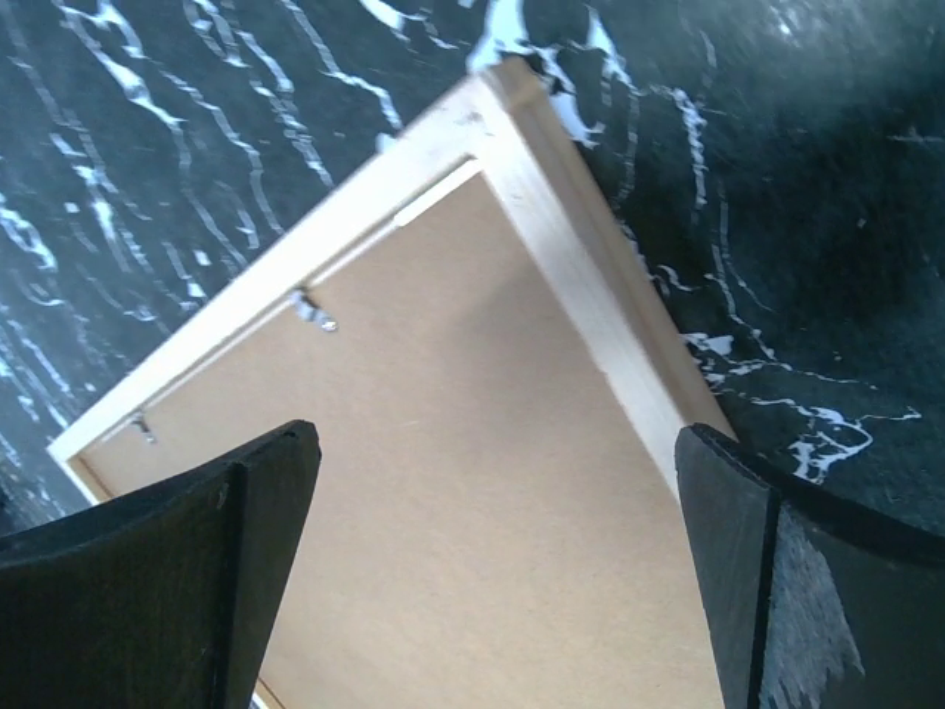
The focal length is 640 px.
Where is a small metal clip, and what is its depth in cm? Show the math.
Pixel: (310, 310)
Edges: (291, 293), (332, 332)
Size in pixels = √((332 - 291)² + (332 - 293)²) = 57 px
Real size ≈ 2.2 cm
Depth = focal length × real size / size in pixels = 640 × 2.2 / 57 = 24.7 cm
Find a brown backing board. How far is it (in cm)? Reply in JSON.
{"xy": [492, 587], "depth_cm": 27.8}
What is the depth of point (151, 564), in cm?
8.2
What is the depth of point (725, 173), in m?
0.150
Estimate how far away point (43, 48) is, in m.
0.254
